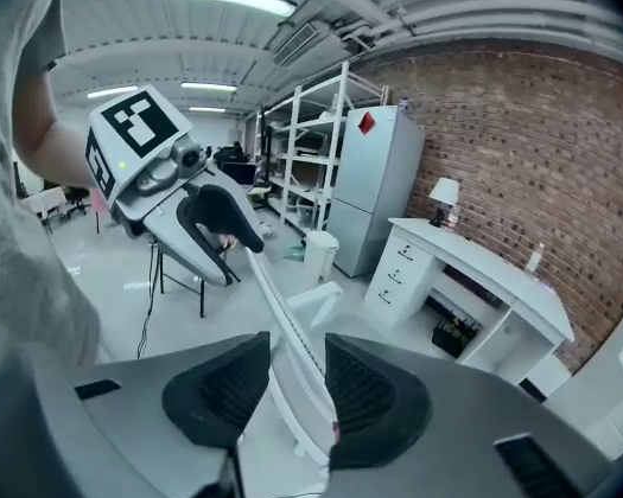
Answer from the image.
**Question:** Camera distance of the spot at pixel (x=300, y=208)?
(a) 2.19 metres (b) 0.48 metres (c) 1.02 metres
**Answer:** a

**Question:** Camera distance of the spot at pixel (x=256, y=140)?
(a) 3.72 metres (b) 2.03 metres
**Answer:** a

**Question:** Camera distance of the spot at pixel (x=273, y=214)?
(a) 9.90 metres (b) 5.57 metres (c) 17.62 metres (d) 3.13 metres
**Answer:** d

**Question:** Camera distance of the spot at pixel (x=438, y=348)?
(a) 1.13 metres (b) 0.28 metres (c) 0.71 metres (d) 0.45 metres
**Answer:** a

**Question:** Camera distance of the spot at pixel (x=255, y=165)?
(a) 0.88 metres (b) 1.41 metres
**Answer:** b

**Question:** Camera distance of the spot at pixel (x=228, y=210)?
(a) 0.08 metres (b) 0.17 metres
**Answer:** b

